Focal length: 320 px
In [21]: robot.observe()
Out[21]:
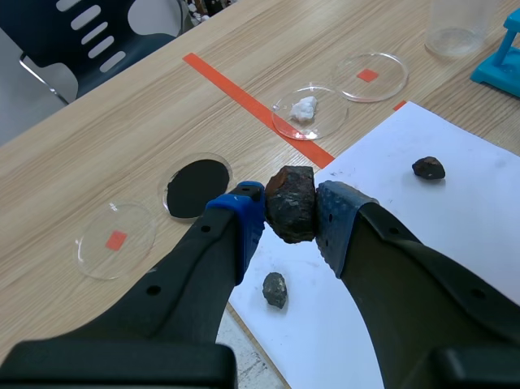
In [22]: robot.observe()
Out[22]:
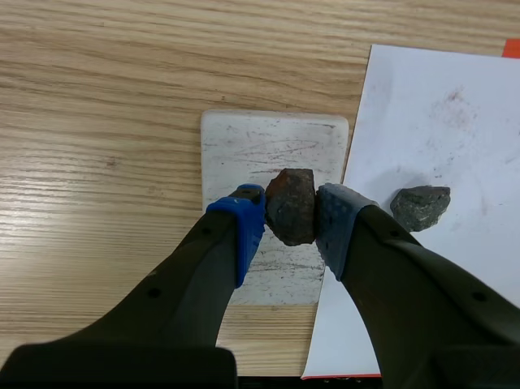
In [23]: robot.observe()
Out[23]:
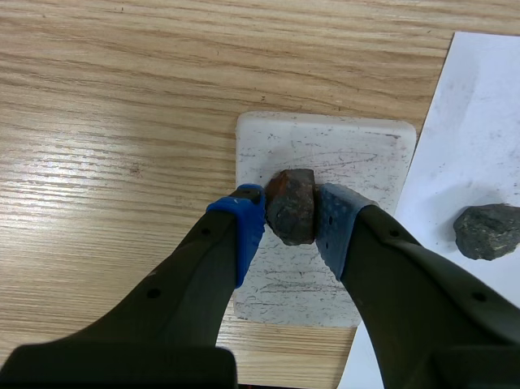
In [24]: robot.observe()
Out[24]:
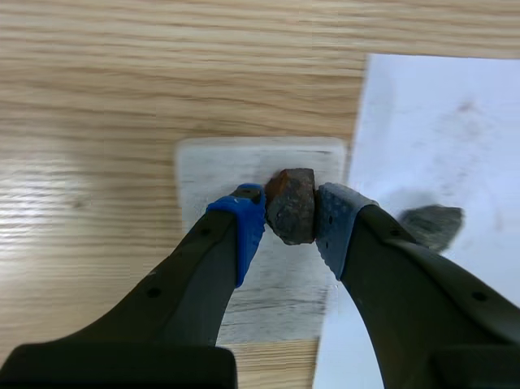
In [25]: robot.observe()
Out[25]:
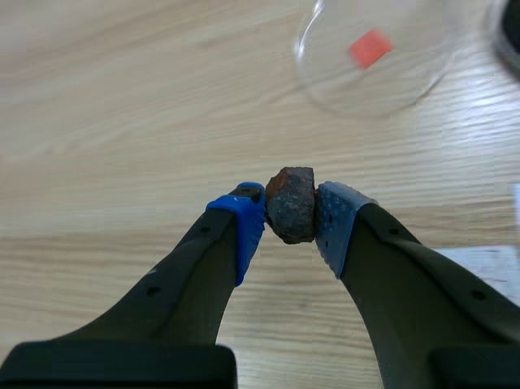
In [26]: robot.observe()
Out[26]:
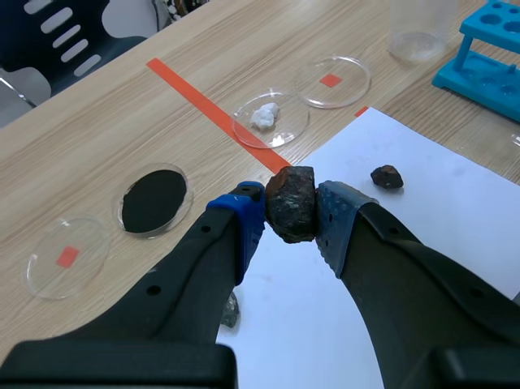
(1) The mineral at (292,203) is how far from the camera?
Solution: 13.9 cm
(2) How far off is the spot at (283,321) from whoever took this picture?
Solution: 25.2 cm
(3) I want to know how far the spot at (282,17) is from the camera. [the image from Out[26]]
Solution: 49.1 cm
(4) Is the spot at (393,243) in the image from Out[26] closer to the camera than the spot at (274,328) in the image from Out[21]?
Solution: yep
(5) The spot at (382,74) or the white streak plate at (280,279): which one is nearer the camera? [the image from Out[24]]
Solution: the spot at (382,74)
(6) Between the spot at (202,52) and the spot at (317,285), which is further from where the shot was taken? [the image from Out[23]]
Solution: the spot at (317,285)
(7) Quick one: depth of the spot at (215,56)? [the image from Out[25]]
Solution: 24.3 cm
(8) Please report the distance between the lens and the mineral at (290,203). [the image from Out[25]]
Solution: 13.1 cm
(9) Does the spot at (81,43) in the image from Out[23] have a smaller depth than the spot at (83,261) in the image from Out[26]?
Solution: yep
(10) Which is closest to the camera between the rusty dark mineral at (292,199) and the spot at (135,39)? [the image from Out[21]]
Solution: the rusty dark mineral at (292,199)
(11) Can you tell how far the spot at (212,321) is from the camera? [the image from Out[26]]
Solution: 10.1 cm
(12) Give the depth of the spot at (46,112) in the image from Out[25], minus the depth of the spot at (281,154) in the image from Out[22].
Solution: 19.0 cm
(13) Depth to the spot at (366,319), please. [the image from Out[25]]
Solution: 11.1 cm
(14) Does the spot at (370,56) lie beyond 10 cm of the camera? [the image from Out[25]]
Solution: yep
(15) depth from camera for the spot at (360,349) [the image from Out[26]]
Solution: 23.1 cm
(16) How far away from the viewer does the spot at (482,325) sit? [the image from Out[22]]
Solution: 6.4 cm
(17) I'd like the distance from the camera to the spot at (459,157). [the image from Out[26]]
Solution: 30.1 cm
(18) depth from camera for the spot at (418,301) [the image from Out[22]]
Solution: 8.2 cm
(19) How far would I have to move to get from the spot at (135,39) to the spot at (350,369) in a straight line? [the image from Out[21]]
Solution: 123.9 cm
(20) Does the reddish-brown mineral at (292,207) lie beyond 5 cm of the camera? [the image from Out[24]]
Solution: yep
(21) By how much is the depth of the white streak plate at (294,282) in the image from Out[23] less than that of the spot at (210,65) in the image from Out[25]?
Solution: 10.4 cm
